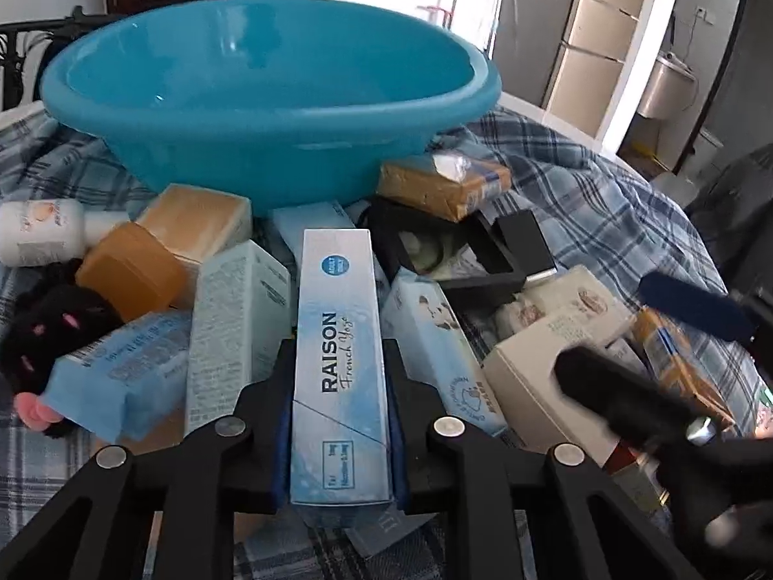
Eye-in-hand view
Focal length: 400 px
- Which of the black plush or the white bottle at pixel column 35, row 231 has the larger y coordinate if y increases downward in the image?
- the black plush
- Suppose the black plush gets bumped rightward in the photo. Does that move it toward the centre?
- yes
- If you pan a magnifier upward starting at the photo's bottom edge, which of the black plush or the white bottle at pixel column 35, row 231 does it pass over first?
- the black plush
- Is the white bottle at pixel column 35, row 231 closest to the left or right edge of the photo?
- left
